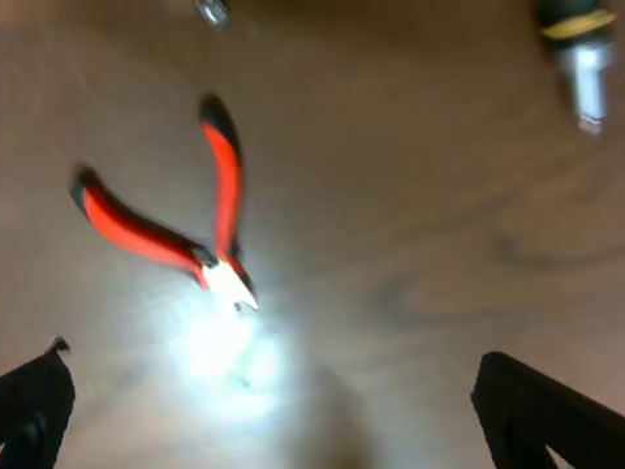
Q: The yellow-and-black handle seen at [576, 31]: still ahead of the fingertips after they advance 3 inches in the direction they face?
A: Yep
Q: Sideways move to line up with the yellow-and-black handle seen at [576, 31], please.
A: It's 139 millimeters right.
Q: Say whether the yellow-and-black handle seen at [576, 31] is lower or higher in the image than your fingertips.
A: The yellow-and-black handle seen at [576, 31] is higher in the image.
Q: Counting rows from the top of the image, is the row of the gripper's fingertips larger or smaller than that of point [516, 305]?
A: The row number is larger for the gripper's fingertips.
